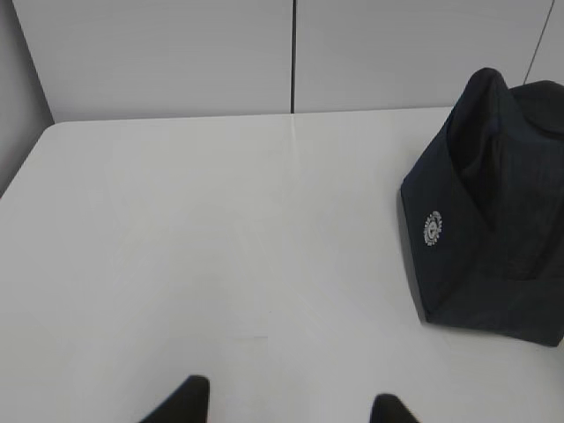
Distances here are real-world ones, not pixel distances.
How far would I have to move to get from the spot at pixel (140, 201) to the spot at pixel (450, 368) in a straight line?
0.362 m.
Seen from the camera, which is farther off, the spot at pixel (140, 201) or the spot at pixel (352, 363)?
The spot at pixel (140, 201).
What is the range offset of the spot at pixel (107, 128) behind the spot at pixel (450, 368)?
0.262 m.
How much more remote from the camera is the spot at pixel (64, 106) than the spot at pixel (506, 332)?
0.295 m.
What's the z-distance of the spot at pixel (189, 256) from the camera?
0.445 m.
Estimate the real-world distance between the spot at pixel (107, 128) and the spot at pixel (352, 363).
0.465 m.
